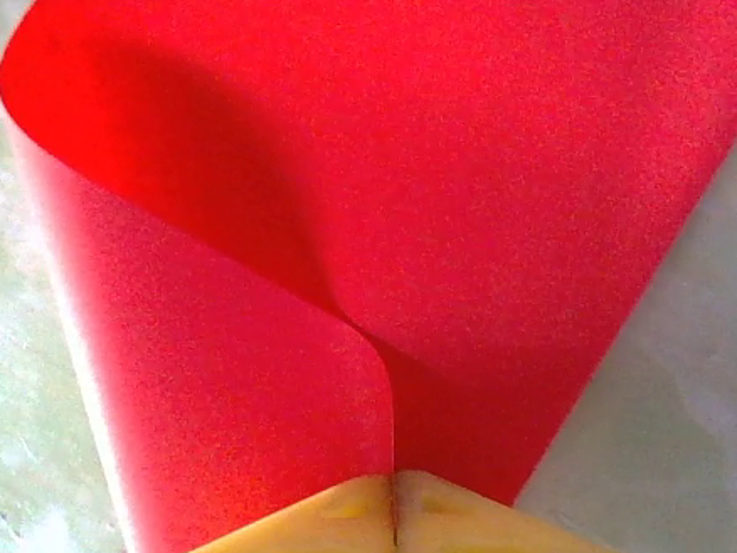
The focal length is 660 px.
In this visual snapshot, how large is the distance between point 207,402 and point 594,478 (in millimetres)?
58

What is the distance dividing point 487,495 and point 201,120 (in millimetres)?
69

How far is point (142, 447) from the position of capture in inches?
4.23

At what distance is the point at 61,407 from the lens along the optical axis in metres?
0.117

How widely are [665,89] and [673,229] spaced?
1.8 centimetres

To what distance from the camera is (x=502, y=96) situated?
0.085 metres

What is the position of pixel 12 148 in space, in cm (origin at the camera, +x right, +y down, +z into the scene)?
(-6.1, -2.2, 11.2)

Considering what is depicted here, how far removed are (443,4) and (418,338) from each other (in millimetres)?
46

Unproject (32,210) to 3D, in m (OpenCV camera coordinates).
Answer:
(-0.058, -0.011, 0.113)

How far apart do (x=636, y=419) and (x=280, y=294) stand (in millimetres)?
53

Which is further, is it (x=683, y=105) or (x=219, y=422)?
(x=219, y=422)

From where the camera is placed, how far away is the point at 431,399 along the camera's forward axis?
0.093 m

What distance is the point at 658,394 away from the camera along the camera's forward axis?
0.088 metres

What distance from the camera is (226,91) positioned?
0.097m

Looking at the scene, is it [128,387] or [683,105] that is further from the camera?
[128,387]

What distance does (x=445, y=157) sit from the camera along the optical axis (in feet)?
0.290

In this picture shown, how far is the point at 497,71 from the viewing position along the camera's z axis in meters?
0.085

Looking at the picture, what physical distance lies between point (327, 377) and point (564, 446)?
0.035m

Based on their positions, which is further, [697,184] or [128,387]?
[128,387]

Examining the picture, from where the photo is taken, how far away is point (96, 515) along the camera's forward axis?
0.117 m

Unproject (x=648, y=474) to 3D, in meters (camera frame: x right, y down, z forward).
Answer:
(0.038, 0.027, 0.089)
